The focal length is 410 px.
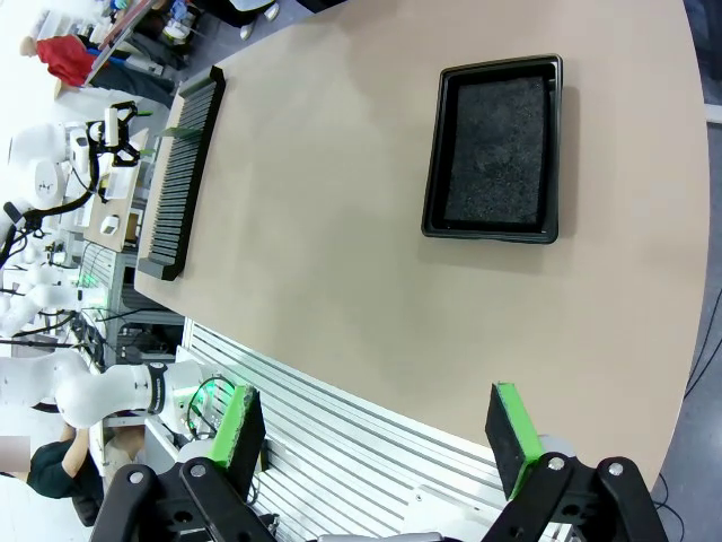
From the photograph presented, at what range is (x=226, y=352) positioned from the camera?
93.3 cm

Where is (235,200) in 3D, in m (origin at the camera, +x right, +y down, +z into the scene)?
(-0.230, -0.142, 0.700)

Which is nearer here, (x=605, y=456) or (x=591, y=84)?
(x=605, y=456)

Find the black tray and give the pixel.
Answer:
[496, 147]

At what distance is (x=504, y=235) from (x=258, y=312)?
40.4 centimetres

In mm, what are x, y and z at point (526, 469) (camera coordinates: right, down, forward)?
(44, 51, 94)

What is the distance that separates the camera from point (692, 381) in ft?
3.000

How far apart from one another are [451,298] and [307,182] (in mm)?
286

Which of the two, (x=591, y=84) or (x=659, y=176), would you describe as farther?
(x=591, y=84)

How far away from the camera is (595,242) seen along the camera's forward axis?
317 millimetres

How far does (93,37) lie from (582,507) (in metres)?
4.694

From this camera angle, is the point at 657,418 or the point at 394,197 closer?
the point at 657,418

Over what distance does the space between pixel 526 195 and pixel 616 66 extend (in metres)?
0.171

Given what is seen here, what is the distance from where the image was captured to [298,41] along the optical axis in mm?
644

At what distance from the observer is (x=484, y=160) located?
15.02 inches

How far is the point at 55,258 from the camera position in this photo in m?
2.997

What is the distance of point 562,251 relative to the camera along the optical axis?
1.103 ft

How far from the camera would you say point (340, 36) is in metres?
0.569

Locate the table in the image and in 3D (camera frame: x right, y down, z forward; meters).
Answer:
(339, 225), at (-0.030, -0.069, 0.521)
